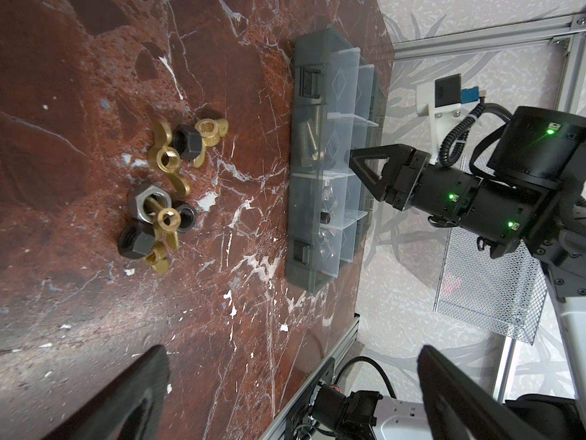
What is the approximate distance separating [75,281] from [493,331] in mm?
795

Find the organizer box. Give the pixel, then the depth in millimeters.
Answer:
(301, 266), 329 millimeters

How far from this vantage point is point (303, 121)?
0.292 metres

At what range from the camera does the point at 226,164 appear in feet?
0.756

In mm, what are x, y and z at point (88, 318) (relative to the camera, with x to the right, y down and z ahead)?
(-130, 58, 157)

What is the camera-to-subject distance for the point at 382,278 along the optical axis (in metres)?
0.741

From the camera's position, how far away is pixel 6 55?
112mm

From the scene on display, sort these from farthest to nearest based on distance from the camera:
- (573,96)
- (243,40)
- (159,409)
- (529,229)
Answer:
(573,96) → (529,229) → (243,40) → (159,409)

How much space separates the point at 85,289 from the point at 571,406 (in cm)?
54.6

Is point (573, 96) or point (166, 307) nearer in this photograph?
point (166, 307)

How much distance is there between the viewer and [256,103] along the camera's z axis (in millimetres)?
250

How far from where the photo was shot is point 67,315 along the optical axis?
0.147m

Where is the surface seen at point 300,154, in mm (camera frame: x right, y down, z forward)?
(9, -75, 302)

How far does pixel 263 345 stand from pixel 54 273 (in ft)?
0.836

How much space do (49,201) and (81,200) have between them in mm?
14

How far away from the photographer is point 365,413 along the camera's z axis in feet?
1.462

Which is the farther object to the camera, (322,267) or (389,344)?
(389,344)

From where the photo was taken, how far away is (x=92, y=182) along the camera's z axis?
14.7 cm
